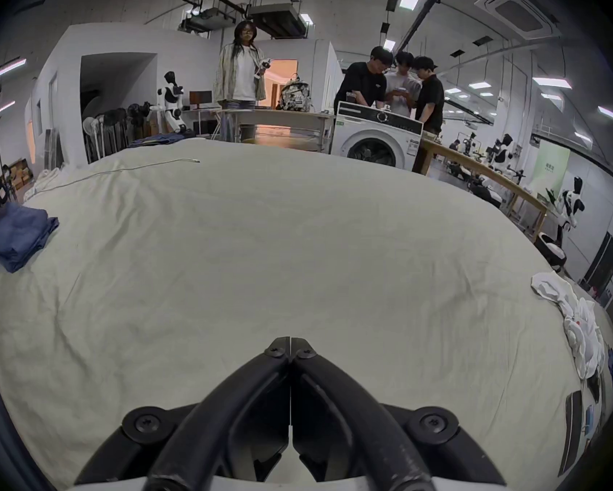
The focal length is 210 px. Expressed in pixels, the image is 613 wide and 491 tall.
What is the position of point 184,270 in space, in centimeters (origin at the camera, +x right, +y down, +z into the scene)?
(-14.8, 3.0, 22.1)

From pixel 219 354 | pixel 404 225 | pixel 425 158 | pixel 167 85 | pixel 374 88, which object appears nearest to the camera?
pixel 219 354

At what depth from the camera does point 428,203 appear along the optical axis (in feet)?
1.718

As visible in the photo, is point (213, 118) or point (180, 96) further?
point (213, 118)

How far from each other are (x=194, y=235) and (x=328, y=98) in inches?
272.71

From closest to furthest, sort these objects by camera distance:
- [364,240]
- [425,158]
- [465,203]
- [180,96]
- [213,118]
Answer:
[364,240] → [465,203] → [425,158] → [180,96] → [213,118]

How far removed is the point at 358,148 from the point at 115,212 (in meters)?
1.400

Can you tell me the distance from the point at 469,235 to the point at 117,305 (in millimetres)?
668

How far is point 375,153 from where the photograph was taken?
1.309 meters

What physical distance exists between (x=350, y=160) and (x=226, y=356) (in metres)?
0.844

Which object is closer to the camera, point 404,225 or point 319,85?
point 404,225

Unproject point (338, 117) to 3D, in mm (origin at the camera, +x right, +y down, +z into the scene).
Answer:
(222, -837, 1188)

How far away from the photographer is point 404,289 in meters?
0.246

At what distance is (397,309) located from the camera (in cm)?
22.0

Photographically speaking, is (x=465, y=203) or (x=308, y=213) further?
(x=465, y=203)

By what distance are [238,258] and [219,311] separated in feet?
0.263

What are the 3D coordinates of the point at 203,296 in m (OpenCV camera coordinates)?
(-0.110, 0.055, 0.199)

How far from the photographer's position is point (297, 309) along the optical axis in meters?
0.206

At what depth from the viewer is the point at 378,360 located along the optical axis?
16.9 centimetres

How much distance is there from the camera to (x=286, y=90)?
1337 millimetres

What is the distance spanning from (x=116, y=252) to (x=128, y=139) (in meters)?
5.224

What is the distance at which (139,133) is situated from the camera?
3.011 m

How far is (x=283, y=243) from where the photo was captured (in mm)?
287
